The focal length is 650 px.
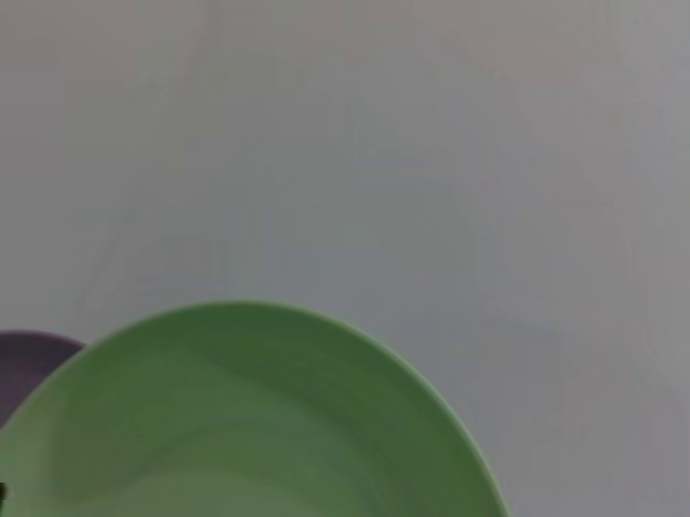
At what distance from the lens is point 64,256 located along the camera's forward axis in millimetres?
541

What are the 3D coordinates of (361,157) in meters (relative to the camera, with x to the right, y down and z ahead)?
(0.008, -0.085, 0.538)

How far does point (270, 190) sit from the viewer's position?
541mm

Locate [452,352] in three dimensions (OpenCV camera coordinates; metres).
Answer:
(0.076, 0.071, 0.496)

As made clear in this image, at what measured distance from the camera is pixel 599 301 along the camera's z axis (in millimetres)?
489

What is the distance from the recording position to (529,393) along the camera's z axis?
48.2cm

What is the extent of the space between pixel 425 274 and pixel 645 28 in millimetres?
269

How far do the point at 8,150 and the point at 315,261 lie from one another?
0.281 metres

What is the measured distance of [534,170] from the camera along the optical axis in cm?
51.7

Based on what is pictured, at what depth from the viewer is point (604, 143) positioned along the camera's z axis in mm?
515

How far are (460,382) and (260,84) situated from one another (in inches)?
11.86

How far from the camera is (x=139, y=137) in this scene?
1.848ft

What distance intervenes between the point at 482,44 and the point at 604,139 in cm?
12.7

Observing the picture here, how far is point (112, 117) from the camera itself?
56.8 centimetres

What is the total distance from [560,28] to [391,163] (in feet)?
0.584

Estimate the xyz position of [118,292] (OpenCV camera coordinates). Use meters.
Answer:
(-0.190, 0.026, 0.533)

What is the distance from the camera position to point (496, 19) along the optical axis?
55.1cm

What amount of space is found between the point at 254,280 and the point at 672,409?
321mm
